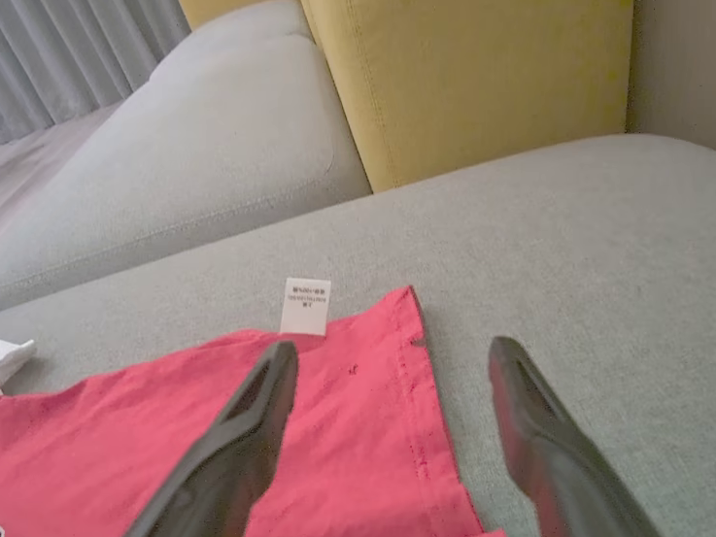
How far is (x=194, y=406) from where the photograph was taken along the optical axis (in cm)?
26.1

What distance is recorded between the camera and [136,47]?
3437 mm

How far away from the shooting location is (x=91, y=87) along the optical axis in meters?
3.523

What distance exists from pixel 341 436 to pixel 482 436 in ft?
0.215

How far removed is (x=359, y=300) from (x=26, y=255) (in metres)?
0.553

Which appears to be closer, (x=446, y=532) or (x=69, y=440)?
(x=446, y=532)

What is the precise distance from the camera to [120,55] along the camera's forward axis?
11.310ft

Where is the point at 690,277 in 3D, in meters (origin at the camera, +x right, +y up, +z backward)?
(0.183, -0.004, -0.252)

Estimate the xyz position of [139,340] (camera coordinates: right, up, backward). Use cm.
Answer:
(-15.0, -5.0, -33.4)

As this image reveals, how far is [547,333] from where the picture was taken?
242 mm

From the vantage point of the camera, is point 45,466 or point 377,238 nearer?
point 45,466

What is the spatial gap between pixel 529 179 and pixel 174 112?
76.2cm

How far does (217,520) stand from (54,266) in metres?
0.669

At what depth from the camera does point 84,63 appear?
3439 mm

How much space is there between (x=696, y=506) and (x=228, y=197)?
0.568 metres

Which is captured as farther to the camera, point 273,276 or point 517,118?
point 517,118

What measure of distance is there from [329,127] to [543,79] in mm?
343

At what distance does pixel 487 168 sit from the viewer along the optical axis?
1.470 feet

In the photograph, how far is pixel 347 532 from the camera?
0.178 metres

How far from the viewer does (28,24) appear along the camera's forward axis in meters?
3.264

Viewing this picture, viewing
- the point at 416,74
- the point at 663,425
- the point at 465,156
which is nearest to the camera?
the point at 663,425

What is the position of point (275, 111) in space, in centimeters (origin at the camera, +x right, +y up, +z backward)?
(-13.2, 25.3, -81.2)

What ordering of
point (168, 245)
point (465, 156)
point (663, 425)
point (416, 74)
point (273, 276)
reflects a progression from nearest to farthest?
1. point (663, 425)
2. point (273, 276)
3. point (416, 74)
4. point (465, 156)
5. point (168, 245)
